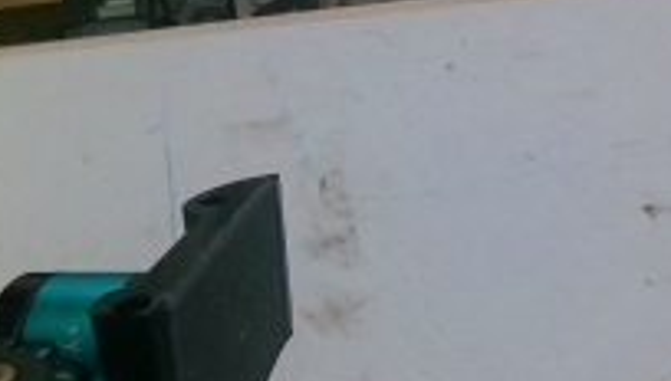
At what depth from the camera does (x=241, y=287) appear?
0.299 feet

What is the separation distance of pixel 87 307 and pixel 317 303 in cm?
15.0

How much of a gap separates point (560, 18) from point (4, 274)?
0.330 meters

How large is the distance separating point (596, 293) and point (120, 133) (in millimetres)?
226

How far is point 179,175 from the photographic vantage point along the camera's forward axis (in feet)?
1.010

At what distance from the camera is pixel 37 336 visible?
3.30 inches

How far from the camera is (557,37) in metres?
0.404

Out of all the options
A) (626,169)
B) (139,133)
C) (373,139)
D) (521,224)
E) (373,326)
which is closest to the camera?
(373,326)

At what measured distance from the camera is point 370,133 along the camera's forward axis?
0.325m

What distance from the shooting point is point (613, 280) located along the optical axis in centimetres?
22.5

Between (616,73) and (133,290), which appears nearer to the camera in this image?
(133,290)

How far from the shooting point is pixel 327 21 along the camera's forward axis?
0.447 metres

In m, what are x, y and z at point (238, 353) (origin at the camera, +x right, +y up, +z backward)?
(-0.011, -0.020, -0.090)

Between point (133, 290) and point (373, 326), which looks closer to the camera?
point (133, 290)

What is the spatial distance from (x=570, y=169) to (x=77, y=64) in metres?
0.275

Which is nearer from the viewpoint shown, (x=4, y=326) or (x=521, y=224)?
(x=4, y=326)

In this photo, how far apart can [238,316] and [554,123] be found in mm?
259

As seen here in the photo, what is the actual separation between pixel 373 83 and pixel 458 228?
0.131 m

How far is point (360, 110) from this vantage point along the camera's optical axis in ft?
1.130

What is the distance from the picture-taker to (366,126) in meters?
0.329

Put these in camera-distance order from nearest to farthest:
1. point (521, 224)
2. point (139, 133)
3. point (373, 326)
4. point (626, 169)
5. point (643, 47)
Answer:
point (373, 326), point (521, 224), point (626, 169), point (139, 133), point (643, 47)

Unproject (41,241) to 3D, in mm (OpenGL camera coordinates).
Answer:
(-103, -19, -276)

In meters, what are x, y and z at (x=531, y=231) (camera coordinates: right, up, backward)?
(0.071, -0.015, -0.251)
